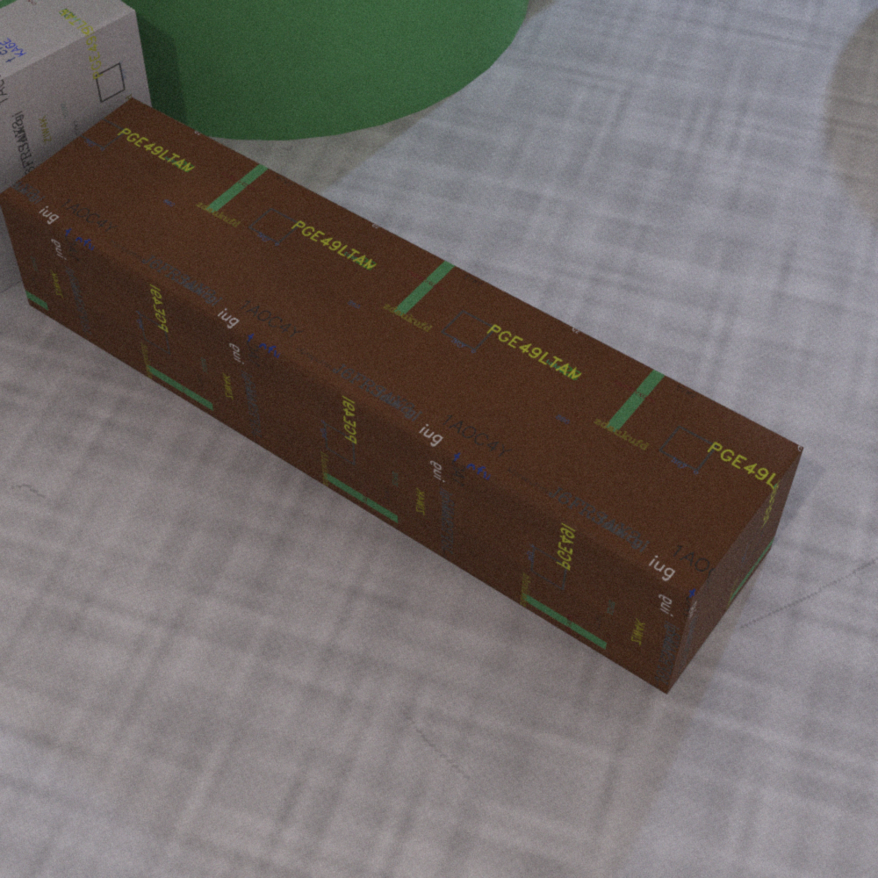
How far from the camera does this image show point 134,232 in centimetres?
35.5

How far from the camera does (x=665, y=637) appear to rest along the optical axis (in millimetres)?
309

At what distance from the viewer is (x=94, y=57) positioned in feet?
1.225

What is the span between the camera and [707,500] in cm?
30.7

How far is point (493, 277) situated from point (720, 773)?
15.3 centimetres

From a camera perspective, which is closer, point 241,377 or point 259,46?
point 241,377

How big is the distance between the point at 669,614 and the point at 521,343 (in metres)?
0.071

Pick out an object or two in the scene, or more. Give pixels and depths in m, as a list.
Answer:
- box (407,385): 0.326 m

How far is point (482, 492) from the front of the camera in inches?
12.43

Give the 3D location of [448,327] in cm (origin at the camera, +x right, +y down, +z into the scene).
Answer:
(0.2, -2.5, 33.7)

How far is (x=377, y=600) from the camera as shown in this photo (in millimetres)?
338

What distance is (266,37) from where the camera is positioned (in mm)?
409

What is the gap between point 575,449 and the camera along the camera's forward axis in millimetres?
316

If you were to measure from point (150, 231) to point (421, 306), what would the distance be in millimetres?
69

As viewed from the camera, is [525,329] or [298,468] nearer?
[525,329]

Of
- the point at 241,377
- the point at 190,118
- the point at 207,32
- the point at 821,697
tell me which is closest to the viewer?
the point at 821,697

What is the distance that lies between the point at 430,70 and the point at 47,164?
12.3 cm

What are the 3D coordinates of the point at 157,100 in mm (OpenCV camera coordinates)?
(-82, -99, 433)
